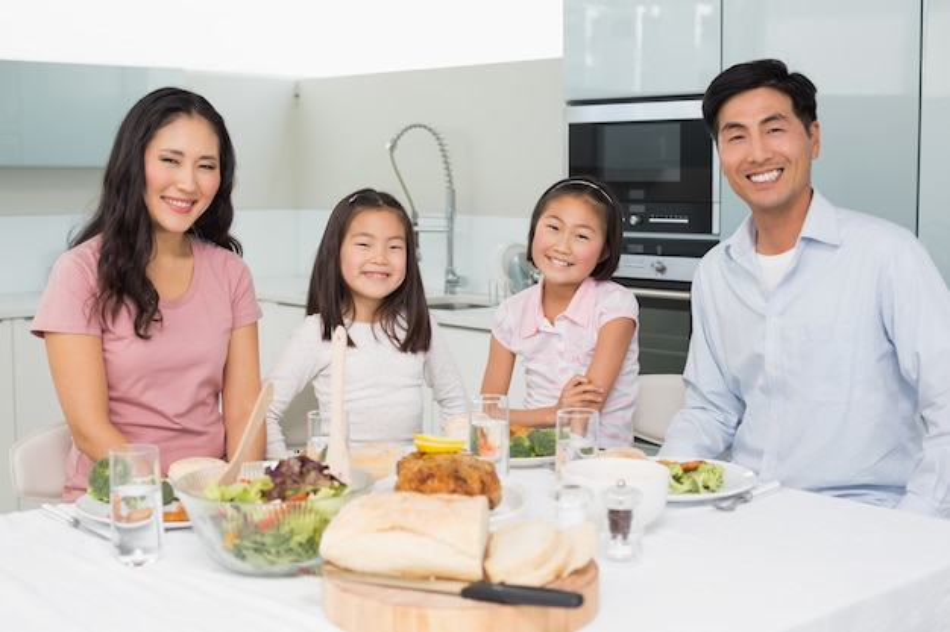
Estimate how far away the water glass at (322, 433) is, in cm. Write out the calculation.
Endpoints: (319, 411), (319, 461)
Actual size ≈ 7.2 cm
Size in pixels = 461 - 411 = 50 px
Focal length ≈ 1260 px
Distance from the camera = focal length × actual size / size in pixels = 1260 × 7.2 / 50 = 181.4 cm
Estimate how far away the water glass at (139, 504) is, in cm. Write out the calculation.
Endpoints: (134, 444), (138, 565)
Actual size ≈ 15.2 cm
Size in pixels = √((138 - 134)² + (565 - 444)²) = 121 px
Distance from the camera = focal length × actual size / size in pixels = 1260 × 15.2 / 121 = 158.3 cm
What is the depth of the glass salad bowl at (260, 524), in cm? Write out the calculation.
Endpoints: (171, 480), (372, 488)
Actual size ≈ 23.6 cm
Size in pixels = √((372 - 171)² + (488 - 480)²) = 201 px
Distance from the camera = focal length × actual size / size in pixels = 1260 × 23.6 / 201 = 147.9 cm
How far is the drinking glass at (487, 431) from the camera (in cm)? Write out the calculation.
Endpoints: (499, 395), (499, 476)
Actual size ≈ 12.3 cm
Size in pixels = 476 - 395 = 81 px
Distance from the camera = focal length × actual size / size in pixels = 1260 × 12.3 / 81 = 191.3 cm
